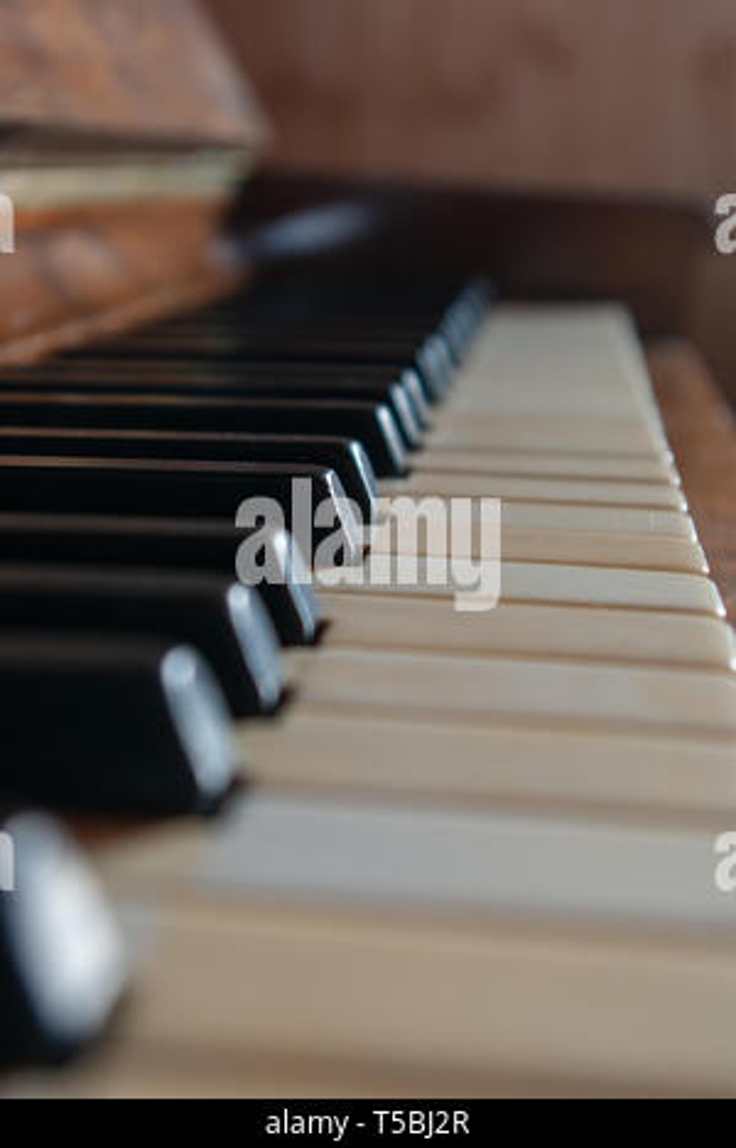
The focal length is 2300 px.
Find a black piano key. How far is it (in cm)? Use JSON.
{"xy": [288, 352], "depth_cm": 45.8}
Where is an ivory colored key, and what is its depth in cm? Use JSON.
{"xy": [555, 585], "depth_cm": 32.4}
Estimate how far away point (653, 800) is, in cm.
26.6
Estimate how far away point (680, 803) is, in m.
0.27
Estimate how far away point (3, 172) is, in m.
0.45
